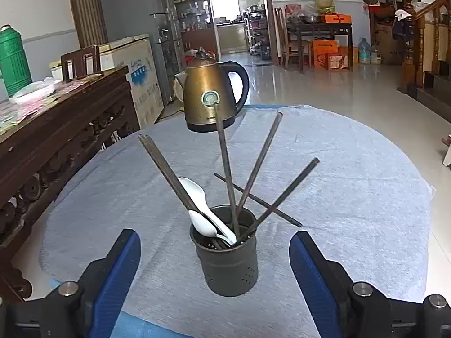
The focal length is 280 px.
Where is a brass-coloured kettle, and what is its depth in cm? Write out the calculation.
Position in the image: (208, 95)
Endpoints: (200, 131), (223, 62)
Size in the image = √((223 - 200)² + (131 - 62)²) = 73 px
Real size ≈ 21.7 cm
Depth = focal length · real size / size in the image = 280 · 21.7 / 73 = 83.2 cm
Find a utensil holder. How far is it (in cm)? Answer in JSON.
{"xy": [229, 270], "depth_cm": 29.9}
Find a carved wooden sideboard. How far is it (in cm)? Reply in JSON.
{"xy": [19, 175], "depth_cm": 49.4}
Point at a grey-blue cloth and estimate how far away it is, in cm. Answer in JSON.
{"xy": [363, 205], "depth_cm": 42.9}
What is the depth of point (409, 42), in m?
2.317
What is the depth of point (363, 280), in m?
0.305
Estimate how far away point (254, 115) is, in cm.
86.6
